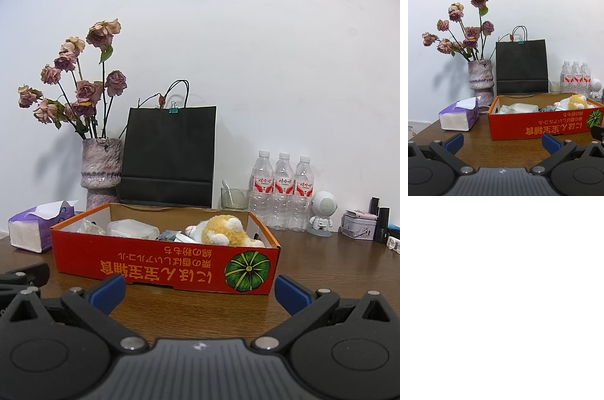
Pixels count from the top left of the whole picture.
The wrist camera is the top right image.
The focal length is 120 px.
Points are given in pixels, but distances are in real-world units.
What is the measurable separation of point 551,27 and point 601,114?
1.926 feet

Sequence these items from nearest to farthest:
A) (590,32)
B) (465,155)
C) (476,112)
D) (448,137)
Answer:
(465,155), (448,137), (476,112), (590,32)

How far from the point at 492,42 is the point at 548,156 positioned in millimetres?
664

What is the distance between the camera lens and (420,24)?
69.0 centimetres

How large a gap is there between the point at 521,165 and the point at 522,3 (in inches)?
32.76

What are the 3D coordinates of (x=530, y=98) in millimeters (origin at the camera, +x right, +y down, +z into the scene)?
(99, 3, 499)

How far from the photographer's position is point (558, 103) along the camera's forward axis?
376mm

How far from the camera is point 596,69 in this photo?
24.93 inches

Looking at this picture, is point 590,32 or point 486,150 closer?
point 486,150

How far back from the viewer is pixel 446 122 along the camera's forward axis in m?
0.35

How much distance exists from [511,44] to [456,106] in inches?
16.02

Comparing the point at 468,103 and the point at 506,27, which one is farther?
the point at 506,27

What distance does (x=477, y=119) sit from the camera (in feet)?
1.45

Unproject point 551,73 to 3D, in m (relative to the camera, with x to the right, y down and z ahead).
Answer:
(0.267, -0.143, 0.681)

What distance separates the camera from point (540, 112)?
0.27 metres

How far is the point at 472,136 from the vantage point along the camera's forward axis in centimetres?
32.7

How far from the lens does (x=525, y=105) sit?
16.15 inches
